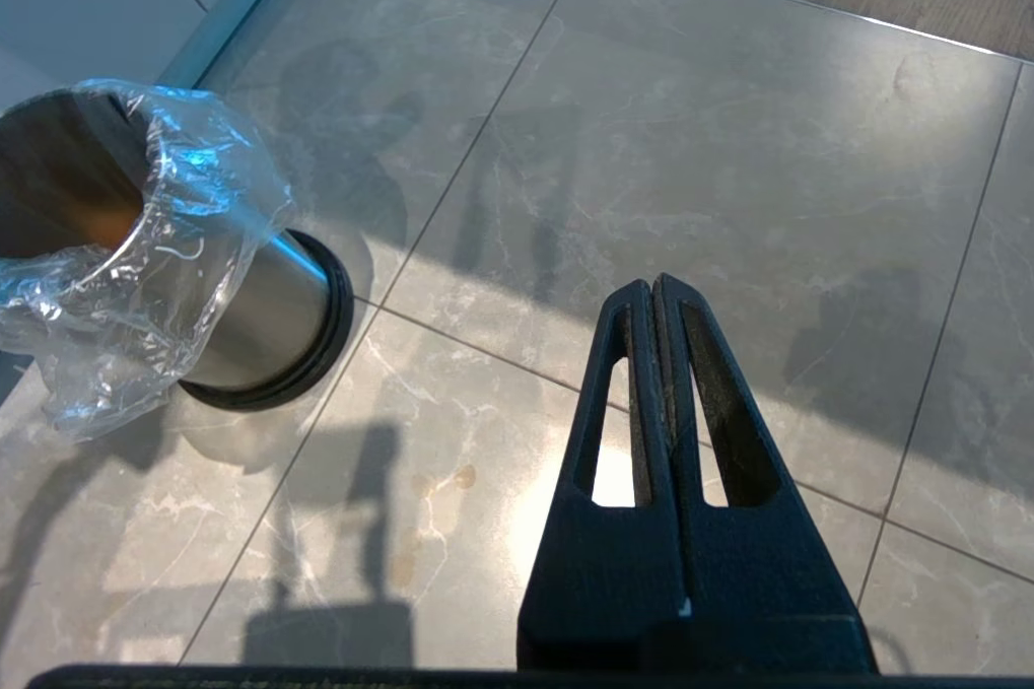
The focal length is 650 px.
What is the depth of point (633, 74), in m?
0.800
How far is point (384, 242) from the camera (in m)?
0.758
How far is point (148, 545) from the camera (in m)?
0.672
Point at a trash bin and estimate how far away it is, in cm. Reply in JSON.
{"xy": [131, 271], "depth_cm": 46.1}
